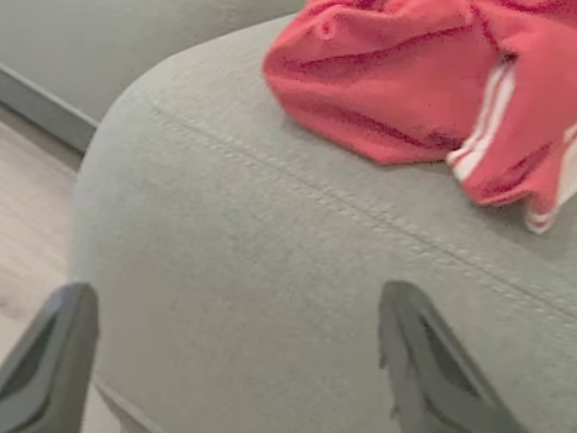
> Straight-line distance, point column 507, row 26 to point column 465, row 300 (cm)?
Roughly 13.2 cm.
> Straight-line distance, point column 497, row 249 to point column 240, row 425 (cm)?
Roughly 19.0 cm.
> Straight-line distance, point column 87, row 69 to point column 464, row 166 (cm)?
Roughly 59.4 cm.
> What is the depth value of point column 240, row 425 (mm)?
It's about 425 mm away.
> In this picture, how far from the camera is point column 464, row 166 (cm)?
34.6 cm, roughly.
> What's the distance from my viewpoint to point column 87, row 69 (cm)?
82.4 cm from the camera.
